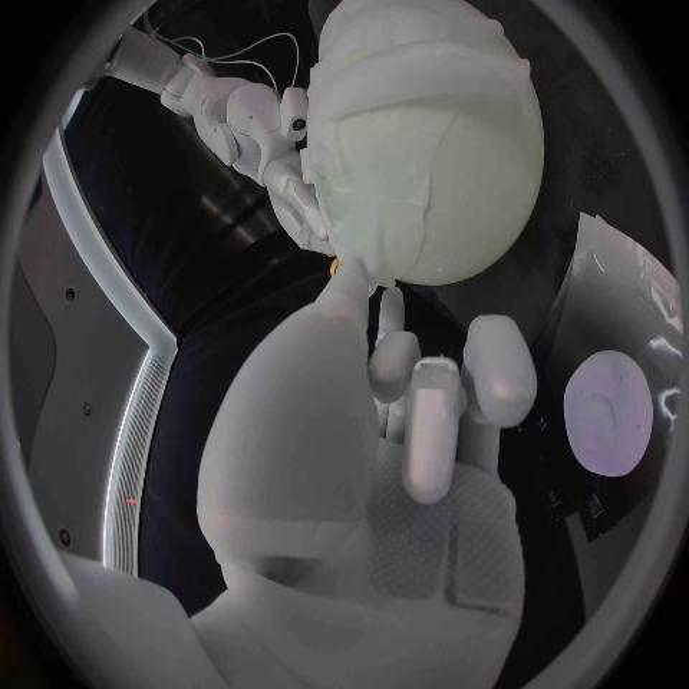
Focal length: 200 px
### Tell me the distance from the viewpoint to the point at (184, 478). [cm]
62.0 cm

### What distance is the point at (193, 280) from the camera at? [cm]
100.2 cm

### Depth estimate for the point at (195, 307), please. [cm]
111.1 cm

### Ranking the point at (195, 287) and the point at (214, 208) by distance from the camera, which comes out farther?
the point at (195, 287)

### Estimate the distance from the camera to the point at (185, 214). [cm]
76.0 cm

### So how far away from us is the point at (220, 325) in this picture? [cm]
106.7 cm

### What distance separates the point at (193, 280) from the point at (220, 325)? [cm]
31.2 cm

